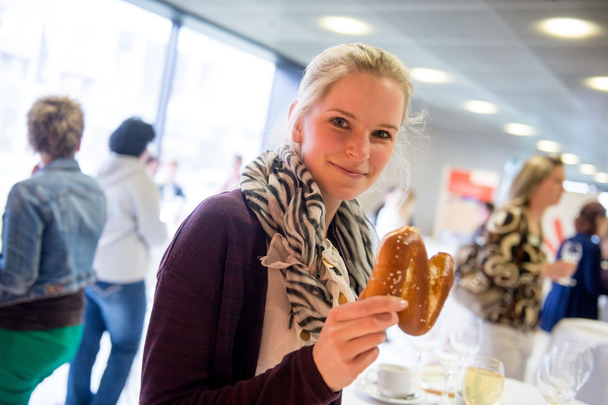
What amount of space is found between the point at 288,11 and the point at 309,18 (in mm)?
253

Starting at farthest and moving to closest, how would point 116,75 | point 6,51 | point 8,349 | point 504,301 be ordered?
point 116,75, point 6,51, point 504,301, point 8,349

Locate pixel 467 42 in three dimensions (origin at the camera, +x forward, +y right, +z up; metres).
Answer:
(4.84, 1.61, 1.57)

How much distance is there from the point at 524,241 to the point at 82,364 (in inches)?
96.8

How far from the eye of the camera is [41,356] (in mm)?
1957

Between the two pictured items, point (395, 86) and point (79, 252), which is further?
point (79, 252)

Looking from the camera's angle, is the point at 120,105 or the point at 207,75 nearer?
the point at 120,105

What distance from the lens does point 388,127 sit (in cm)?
102

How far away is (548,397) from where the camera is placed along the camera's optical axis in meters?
1.39

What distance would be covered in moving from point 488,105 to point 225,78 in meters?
4.17

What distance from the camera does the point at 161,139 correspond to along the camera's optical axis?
570 centimetres

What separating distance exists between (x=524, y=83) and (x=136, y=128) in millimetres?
5000

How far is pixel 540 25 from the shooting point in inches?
157

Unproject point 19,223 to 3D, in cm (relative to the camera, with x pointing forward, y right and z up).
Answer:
(189, -109, -8)

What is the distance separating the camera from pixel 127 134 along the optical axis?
9.04ft

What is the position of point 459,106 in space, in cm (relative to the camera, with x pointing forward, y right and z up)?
(830, 261, 162)

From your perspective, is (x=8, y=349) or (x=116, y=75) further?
(x=116, y=75)

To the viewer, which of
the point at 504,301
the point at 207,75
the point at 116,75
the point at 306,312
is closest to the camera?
the point at 306,312

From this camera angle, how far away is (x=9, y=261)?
1.84 m

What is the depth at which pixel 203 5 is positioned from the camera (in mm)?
5152

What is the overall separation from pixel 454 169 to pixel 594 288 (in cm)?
759

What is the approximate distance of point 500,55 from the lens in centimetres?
511

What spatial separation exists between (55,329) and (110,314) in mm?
659
